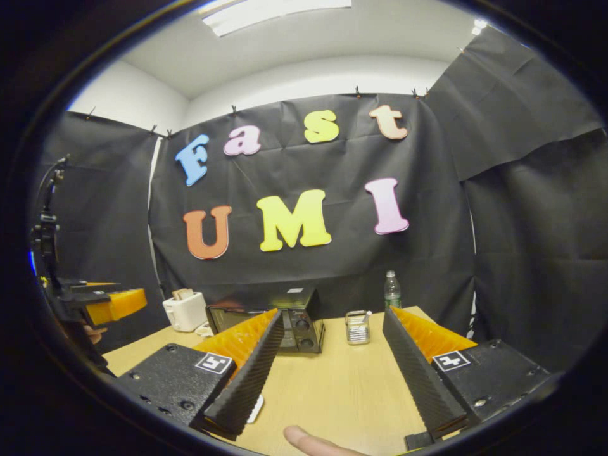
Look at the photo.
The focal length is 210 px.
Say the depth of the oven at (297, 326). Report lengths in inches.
Roughly 19.4 inches.
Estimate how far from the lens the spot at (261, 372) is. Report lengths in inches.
Roughly 3.2 inches.
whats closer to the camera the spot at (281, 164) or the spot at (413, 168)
The spot at (413, 168).
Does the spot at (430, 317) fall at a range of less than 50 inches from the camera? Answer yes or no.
Yes.
